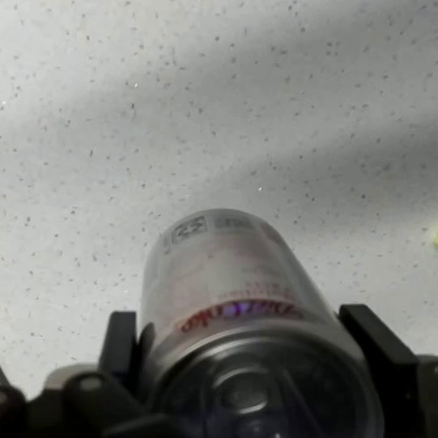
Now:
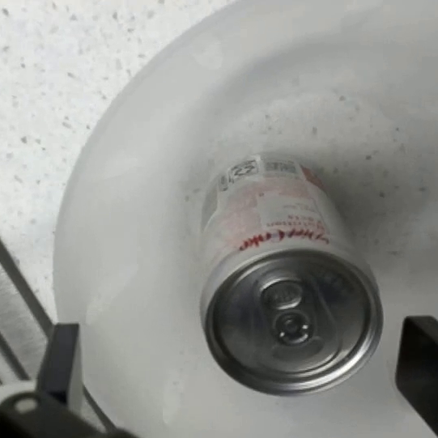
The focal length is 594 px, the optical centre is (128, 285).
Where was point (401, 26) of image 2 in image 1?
hidden
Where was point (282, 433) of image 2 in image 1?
out of view
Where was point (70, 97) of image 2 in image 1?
[58, 308]
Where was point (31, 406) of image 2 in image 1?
on the gripper
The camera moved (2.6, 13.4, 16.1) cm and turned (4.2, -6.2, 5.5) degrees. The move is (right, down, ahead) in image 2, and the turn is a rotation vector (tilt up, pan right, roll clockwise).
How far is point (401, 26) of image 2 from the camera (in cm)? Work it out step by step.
Match in image 1: hidden, so can't triangulate
Depth ≈ 23.7 cm
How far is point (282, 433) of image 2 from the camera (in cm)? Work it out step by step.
Match in image 1: out of view, so can't triangulate
Depth ≈ 33.7 cm
